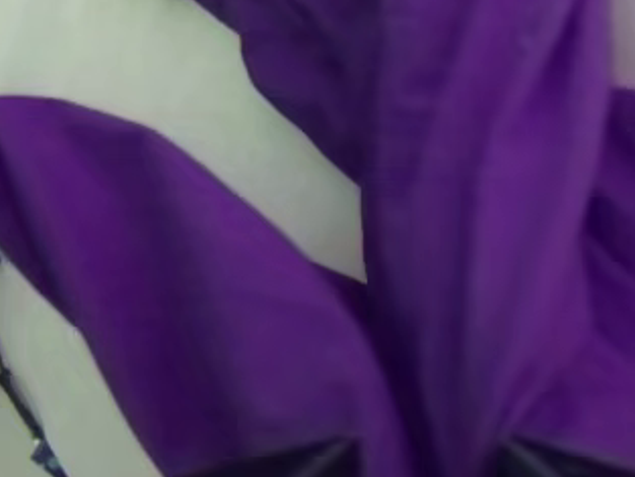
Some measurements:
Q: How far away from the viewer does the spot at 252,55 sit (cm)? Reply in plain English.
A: The camera is 28.3 cm from the spot at 252,55.
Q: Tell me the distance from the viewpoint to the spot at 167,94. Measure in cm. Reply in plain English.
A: 37.9 cm, roughly.
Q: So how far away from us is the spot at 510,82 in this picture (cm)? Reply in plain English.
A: The depth is 16.6 cm.
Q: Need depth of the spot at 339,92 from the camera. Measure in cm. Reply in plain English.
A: That's 25.3 cm.
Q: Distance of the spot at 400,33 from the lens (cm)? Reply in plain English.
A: The depth is 18.7 cm.
